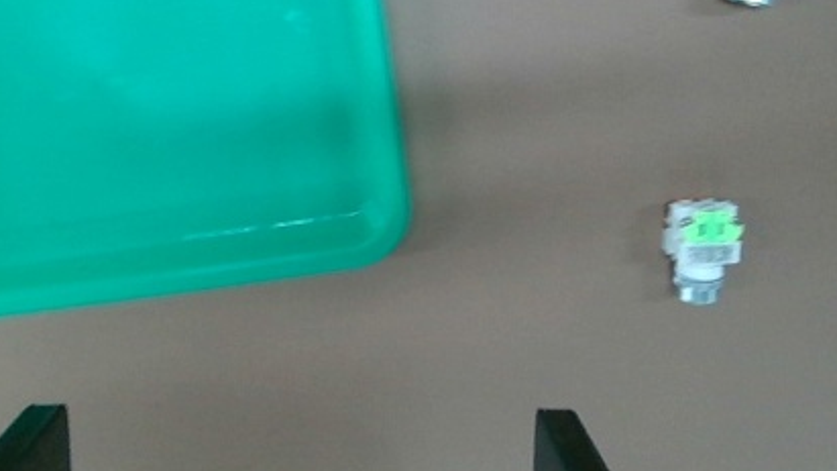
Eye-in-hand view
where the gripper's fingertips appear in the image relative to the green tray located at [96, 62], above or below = below
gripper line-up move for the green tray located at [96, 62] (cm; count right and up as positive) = [-14.8, 7.4]
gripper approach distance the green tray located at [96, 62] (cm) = 32.6
